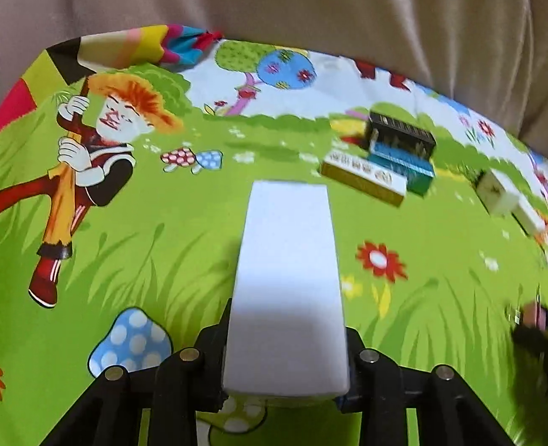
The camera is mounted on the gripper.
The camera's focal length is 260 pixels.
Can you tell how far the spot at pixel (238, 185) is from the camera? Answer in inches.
8.5 inches
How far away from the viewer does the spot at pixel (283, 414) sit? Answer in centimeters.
10.2 centimeters
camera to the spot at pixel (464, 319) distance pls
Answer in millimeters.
141 millimeters
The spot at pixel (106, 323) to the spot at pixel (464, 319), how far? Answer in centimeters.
24.0 centimeters
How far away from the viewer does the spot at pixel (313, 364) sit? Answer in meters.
0.065 meters
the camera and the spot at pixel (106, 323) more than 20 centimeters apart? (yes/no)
No
